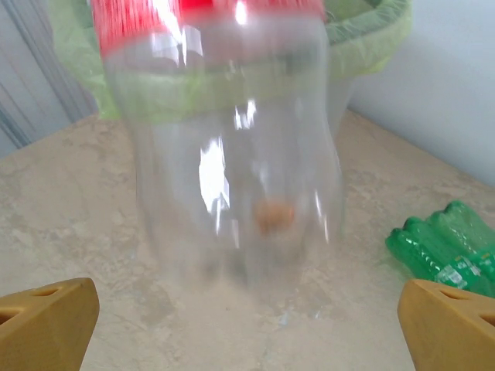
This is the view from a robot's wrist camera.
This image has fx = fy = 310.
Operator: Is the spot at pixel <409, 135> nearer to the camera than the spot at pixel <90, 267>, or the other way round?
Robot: The nearer to the camera, of the spot at pixel <90, 267> and the spot at pixel <409, 135>, is the spot at pixel <90, 267>.
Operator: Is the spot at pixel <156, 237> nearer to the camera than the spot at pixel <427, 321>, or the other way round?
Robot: The nearer to the camera, of the spot at pixel <427, 321> and the spot at pixel <156, 237>, is the spot at pixel <427, 321>.
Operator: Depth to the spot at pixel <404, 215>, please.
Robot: Relative to the camera, the spot at pixel <404, 215> sits at a depth of 0.466 m.
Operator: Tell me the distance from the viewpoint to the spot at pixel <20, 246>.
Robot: The spot at pixel <20, 246> sits 0.438 m from the camera.
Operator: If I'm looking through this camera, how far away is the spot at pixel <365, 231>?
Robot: Seen from the camera, the spot at pixel <365, 231> lies at a depth of 0.450 m.
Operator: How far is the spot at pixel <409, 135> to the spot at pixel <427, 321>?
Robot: The distance from the spot at pixel <409, 135> to the spot at pixel <427, 321> is 0.579 m.
